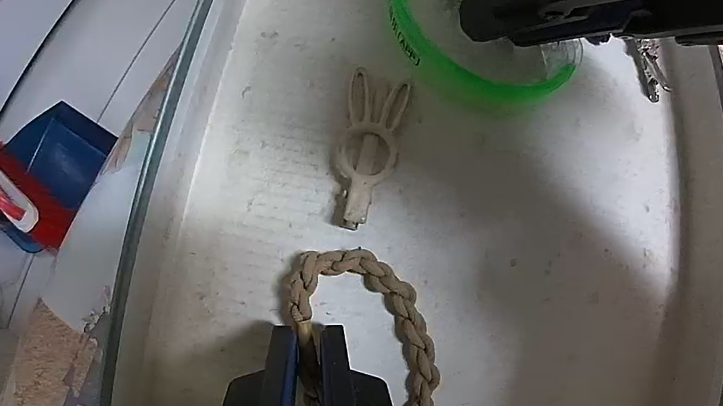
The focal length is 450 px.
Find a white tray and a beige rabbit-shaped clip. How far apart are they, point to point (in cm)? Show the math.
White tray: at (569, 237), depth ≈ 13.9 cm
Beige rabbit-shaped clip: at (368, 140), depth ≈ 14.1 cm
Difference in the image plane ≈ 7.9 cm
Depth difference = 14.1 - 13.9 = 0.2 cm
Straight-line distance = √(difference in the image plane² + depth difference²) = √(7.9² + 0.2²) = 7.9 cm
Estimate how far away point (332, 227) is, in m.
0.137
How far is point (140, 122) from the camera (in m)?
0.153
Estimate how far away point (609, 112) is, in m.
0.149
